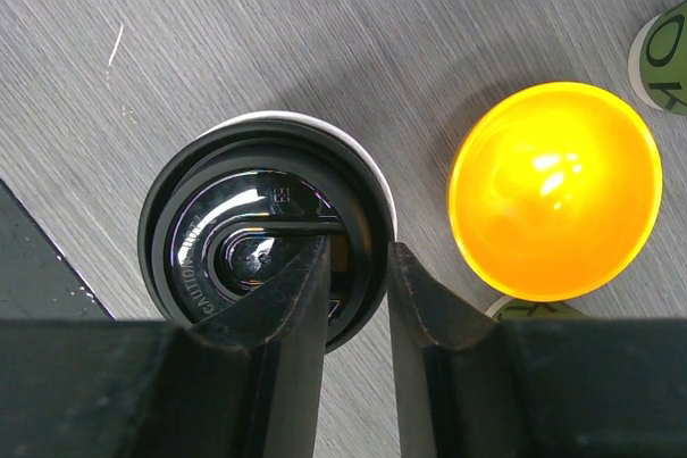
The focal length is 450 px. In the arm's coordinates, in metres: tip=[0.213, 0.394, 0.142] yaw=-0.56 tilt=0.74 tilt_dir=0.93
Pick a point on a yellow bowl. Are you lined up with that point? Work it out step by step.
Yellow bowl: pixel (556, 181)
Where the gripper would land if it went straight down: (356, 252)
Error right in the image ≈ 0.121 m
Error up in the image ≈ 0.014 m
Image right, in the arm's axes = (cos(yaw), sin(yaw)) = (cos(-0.56), sin(-0.56)) = (0.847, -0.531)
Image up, in the arm's axes = (-sin(yaw), cos(yaw)) = (0.531, 0.847)
Move = error right × image right + error up × image up = 0.121 × (0.847, -0.531) + 0.014 × (0.531, 0.847) = (0.110, -0.052) m
New position = tip + move = (0.213, 0.394) + (0.110, -0.052) = (0.323, 0.342) m
Length of the move = √(0.110² + (-0.052)²) = 0.122 m
Lined up (within 0.02 m)? 0.122 ≥ 0.02, so no
